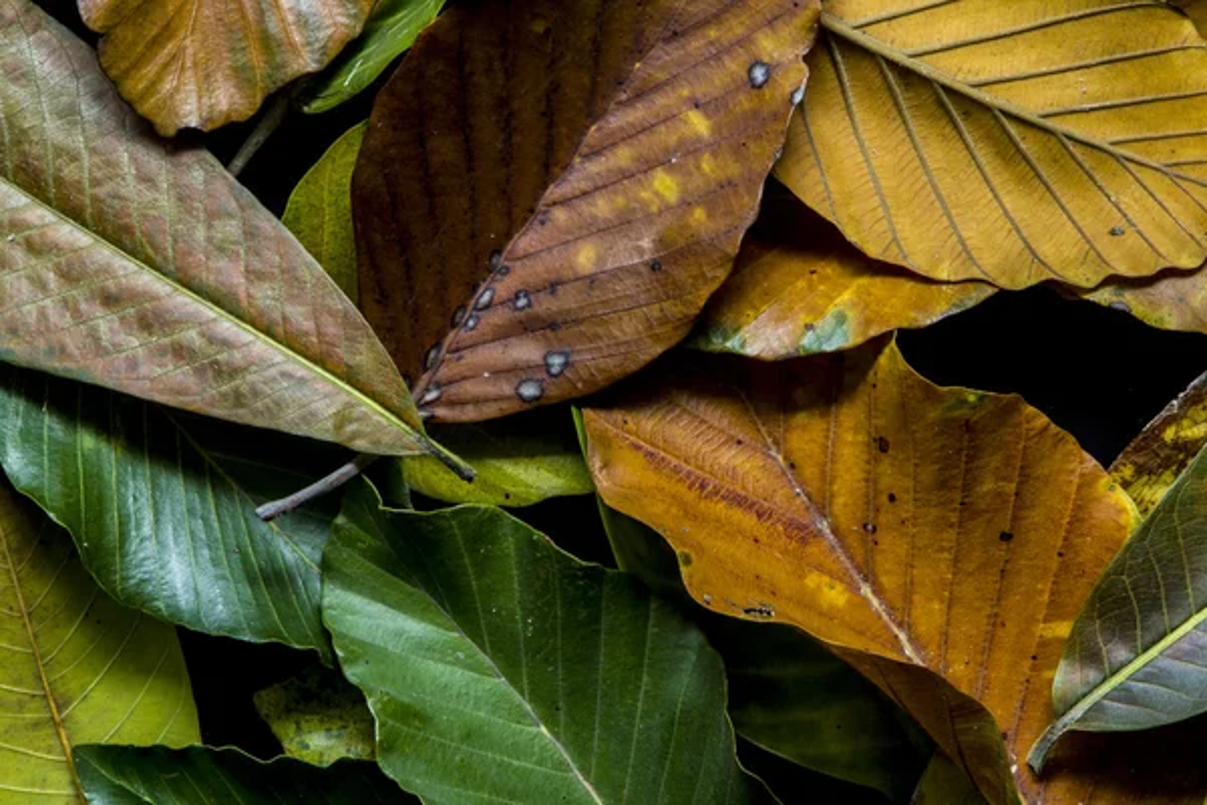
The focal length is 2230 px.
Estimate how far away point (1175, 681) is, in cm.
43.7
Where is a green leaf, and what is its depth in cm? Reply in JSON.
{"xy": [505, 461], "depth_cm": 47.2}
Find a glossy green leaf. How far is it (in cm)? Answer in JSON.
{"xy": [789, 685], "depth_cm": 46.8}
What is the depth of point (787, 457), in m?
0.458
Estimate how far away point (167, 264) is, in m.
0.447
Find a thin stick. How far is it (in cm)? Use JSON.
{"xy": [316, 488], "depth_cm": 45.8}
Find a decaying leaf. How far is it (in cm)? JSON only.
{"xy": [817, 290], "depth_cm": 45.7}
